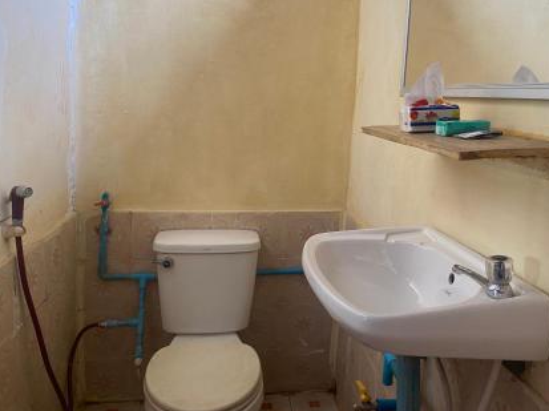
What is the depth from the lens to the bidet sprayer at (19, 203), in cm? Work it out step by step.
Edges: (25, 185), (12, 226)
Physical span across the view ≈ 12.1 cm
Span in the image = √((25 − 12)² + (226 − 185)²) = 43 px
Focal length ≈ 540 px
Depth = focal length × physical span ÷ span in the image = 540 × 12.1 ÷ 43 = 152.0 cm
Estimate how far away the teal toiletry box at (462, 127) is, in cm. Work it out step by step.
Edges: (435, 129), (490, 126)
Physical span across the view ≈ 11.0 cm
Span in the image = √((490 − 435)² + (129 − 126)²) = 55 px
Depth = focal length × physical span ÷ span in the image = 540 × 11.0 ÷ 55 = 108.0 cm
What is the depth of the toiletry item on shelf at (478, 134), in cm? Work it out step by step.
Edges: (455, 137), (503, 133)
Physical span across the view ≈ 8.9 cm
Span in the image = √((503 − 455)² + (137 − 133)²) = 48 px
Depth = focal length × physical span ÷ span in the image = 540 × 8.9 ÷ 48 = 100.1 cm
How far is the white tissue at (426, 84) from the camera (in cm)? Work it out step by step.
Edges: (431, 63), (431, 104)
Physical span across the view ≈ 9.5 cm
Span in the image = 104 − 63 = 41 px
Depth = focal length × physical span ÷ span in the image = 540 × 9.5 ÷ 41 = 125.1 cm
